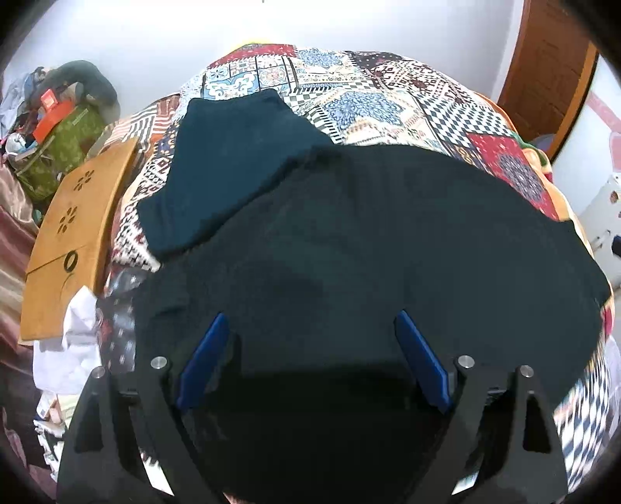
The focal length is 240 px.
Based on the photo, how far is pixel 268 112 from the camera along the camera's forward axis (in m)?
0.357

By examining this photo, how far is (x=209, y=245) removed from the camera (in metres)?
0.194

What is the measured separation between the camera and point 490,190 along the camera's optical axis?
15.9cm

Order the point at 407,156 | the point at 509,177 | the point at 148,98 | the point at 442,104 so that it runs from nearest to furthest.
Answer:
1. the point at 407,156
2. the point at 509,177
3. the point at 442,104
4. the point at 148,98

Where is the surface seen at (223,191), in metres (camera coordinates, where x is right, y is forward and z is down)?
(-0.099, 0.251, -0.067)

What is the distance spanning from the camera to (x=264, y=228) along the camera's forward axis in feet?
0.565

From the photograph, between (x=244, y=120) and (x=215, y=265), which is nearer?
(x=215, y=265)

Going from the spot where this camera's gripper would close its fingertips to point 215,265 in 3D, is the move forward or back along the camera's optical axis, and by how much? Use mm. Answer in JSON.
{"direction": "forward", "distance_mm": 51}

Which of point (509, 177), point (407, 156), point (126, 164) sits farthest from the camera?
point (126, 164)

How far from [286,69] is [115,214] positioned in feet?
1.609

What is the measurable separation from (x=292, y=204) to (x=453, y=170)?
13.9 cm

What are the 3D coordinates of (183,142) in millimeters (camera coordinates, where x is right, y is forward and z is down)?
(-212, 323, -178)

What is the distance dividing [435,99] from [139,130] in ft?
2.728

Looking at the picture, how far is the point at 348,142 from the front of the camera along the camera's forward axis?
23.7 centimetres

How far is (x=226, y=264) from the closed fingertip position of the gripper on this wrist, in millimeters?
83

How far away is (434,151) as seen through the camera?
0.182 m

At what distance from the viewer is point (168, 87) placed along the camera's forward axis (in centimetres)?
94.2

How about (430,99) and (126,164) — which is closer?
(430,99)

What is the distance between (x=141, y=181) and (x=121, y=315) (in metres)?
0.241

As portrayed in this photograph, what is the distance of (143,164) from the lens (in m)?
0.514

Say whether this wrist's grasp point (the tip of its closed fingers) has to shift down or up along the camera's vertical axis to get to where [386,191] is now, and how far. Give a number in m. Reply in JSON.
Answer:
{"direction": "up", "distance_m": 0.076}

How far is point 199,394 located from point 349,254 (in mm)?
110

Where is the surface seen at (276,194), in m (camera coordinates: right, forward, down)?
(-0.030, 0.197, -0.048)

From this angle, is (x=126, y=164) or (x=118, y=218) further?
(x=126, y=164)

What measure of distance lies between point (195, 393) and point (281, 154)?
0.764ft

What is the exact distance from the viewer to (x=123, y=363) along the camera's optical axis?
156 mm

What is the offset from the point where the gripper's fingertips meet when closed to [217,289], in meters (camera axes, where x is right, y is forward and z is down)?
(-0.070, 0.037, -0.006)
